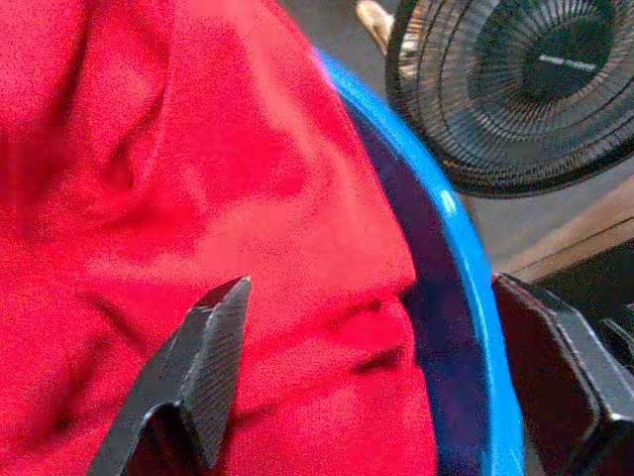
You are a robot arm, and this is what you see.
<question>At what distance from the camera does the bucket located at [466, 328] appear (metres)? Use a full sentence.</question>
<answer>The estimated depth of the bucket located at [466, 328] from the camera is 0.159 m.</answer>
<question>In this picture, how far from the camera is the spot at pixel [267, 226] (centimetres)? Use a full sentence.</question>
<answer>From the lens, the spot at pixel [267, 226] is about 13.8 cm away.</answer>
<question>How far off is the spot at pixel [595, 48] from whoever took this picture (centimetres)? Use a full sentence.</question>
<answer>The distance between the lens and the spot at pixel [595, 48] is 37.4 cm.</answer>
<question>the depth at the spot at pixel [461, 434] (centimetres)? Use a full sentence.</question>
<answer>The z-distance from the camera to the spot at pixel [461, 434] is 15.0 cm.</answer>
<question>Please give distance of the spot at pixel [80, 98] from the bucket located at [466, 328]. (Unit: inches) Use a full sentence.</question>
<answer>Going straight from the spot at pixel [80, 98] to the bucket located at [466, 328] covers 6.0 in.</answer>
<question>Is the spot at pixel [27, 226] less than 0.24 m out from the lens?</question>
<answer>yes</answer>
